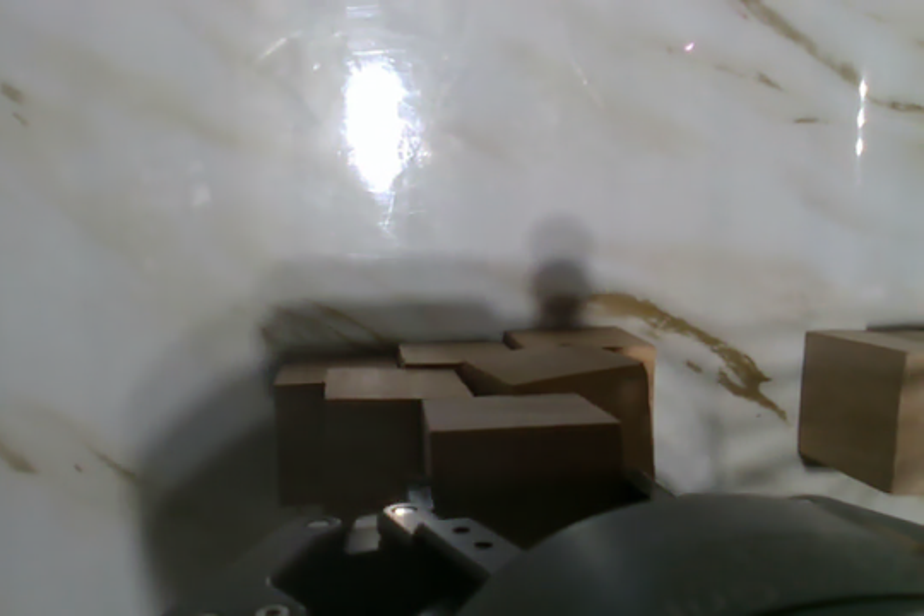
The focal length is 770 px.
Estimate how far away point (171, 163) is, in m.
0.327
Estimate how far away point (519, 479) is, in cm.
18.0
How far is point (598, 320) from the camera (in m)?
0.349
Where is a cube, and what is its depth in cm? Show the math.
Pixel: (861, 409)
Edges: (861, 332), (861, 479)
Span in the image = 479 - 332 = 147 px
Actual span ≈ 6.1 cm
Distance = focal length × actual span / span in the image = 770 × 6.1 / 147 = 32.0 cm
